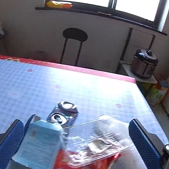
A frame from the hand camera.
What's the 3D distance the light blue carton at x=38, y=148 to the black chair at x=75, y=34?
~109.2 centimetres

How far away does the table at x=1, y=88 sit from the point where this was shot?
~48.5 centimetres

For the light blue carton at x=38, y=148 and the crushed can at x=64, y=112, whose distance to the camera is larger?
the crushed can

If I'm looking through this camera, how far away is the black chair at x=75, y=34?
~118.5 centimetres

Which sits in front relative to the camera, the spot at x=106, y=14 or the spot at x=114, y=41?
the spot at x=106, y=14

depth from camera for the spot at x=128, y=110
~52.2 centimetres

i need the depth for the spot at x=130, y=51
~153.8 centimetres

